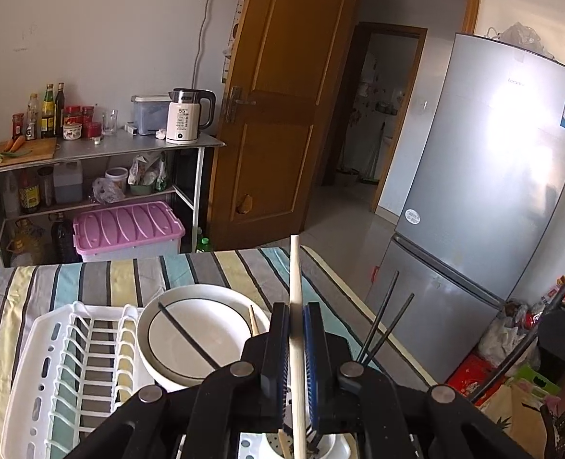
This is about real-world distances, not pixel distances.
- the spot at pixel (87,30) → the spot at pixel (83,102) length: 38cm
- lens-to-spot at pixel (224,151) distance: 144cm
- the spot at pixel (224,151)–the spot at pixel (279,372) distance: 146cm
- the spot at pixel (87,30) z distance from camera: 94cm
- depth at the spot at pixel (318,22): 137cm
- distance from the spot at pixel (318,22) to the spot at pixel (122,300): 167cm
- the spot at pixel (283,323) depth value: 10cm
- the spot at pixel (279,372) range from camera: 8cm
